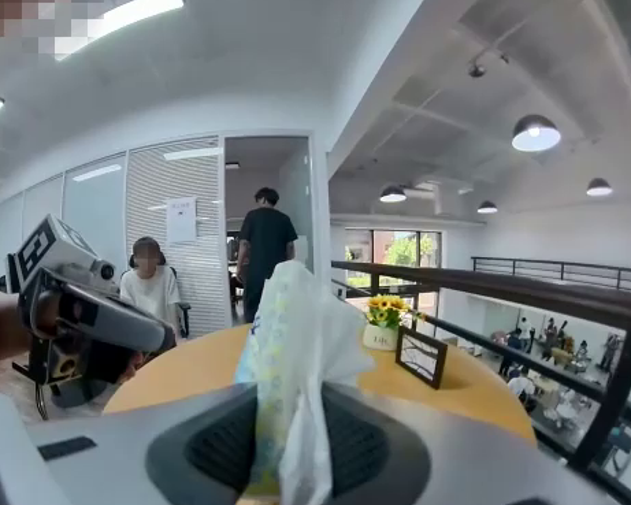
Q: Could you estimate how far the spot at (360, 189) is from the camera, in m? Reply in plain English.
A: From the viewpoint of this photo, the spot at (360, 189) is 4.428 meters away.
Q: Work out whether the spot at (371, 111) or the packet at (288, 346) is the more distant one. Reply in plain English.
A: Out of the spot at (371, 111) and the packet at (288, 346), the one further from the camera is the spot at (371, 111).
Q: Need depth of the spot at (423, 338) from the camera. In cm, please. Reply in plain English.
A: Looking through the camera, the spot at (423, 338) is about 41.3 centimeters away.
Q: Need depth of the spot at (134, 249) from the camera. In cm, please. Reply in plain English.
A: The estimated depth of the spot at (134, 249) from the camera is 101.9 centimeters.
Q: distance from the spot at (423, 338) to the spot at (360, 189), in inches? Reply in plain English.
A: Measured point to point, the spot at (423, 338) and the spot at (360, 189) are 171.7 inches apart.
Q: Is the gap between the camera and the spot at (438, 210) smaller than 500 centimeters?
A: Yes
